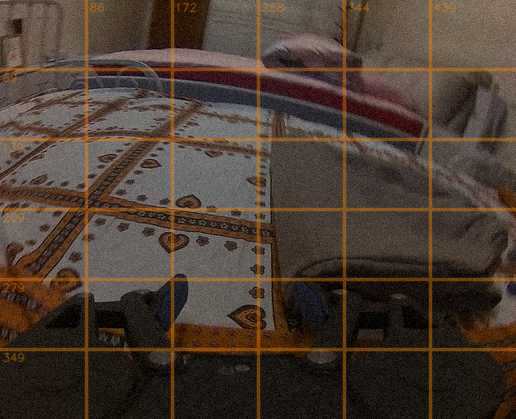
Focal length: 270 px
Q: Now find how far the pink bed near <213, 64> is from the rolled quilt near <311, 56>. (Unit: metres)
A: The pink bed near <213, 64> lies at a distance from the rolled quilt near <311, 56> of about 0.51 meters.
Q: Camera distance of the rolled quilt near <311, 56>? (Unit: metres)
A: The rolled quilt near <311, 56> has a depth from the camera of 1.23 meters.
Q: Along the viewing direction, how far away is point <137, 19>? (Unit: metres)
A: Point <137, 19> has a depth from the camera of 3.11 meters.
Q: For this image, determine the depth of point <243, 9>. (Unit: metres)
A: From where the picture was taken, point <243, 9> is about 3.05 meters away.
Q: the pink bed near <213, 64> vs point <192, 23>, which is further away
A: Depth comparison of the pink bed near <213, 64> and point <192, 23>: the farther is point <192, 23>.
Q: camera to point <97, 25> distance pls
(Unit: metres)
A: The range from the camera to point <97, 25> is 2.26 meters.
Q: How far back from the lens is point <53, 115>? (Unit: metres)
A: Point <53, 115> lies at roughly 0.44 meters from the camera.
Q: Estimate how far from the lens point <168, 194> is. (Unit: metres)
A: The distance from the camera to point <168, 194> is 0.27 meters.
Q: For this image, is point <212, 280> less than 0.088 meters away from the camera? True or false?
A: False
